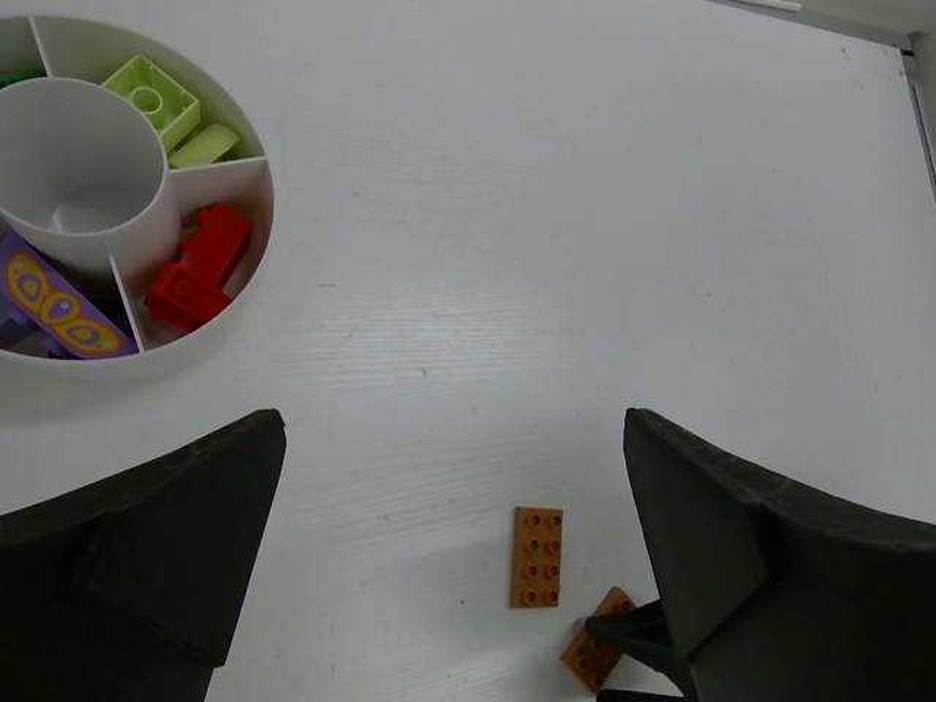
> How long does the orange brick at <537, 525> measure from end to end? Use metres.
0.063 m or so.
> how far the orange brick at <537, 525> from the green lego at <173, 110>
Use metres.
I get 0.312 m.
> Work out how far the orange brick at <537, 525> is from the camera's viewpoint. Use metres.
The orange brick at <537, 525> sits about 0.378 m away.
